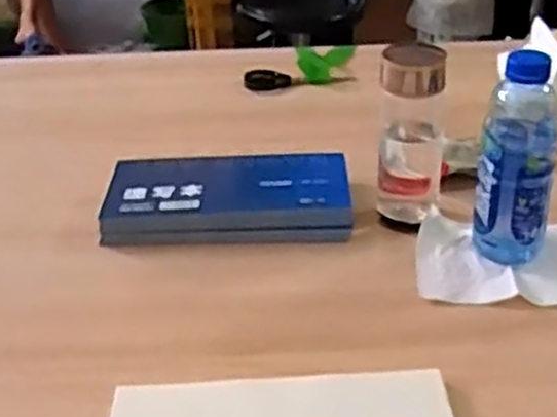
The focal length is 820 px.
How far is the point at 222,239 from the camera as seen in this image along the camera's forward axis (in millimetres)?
847

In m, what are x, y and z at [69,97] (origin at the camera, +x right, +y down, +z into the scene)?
(-0.290, -0.155, 1.149)

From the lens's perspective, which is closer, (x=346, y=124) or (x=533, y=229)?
(x=533, y=229)

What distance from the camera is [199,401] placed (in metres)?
0.632

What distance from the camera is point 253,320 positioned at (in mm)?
759

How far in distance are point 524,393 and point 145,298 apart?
0.352 metres

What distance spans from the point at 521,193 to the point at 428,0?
2.040m

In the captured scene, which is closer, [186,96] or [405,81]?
[405,81]

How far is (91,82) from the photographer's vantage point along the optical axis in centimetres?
117.3

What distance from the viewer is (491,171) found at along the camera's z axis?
0.762 meters

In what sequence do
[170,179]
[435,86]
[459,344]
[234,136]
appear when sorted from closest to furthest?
[459,344]
[435,86]
[170,179]
[234,136]

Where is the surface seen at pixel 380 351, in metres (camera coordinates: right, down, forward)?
(0.089, 0.125, 0.717)

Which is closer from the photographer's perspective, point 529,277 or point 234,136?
point 529,277

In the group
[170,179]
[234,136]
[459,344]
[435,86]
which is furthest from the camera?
[234,136]

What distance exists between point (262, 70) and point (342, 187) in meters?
0.366

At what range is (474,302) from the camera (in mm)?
756

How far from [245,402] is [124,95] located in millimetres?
646

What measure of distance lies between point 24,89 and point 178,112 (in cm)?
21.4

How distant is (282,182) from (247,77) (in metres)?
0.340

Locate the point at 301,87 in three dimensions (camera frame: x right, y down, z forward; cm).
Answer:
(3.4, -17.5, 118.5)

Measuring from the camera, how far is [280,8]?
220.5 centimetres

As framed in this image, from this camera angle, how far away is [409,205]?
2.851 feet

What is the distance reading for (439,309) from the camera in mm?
752
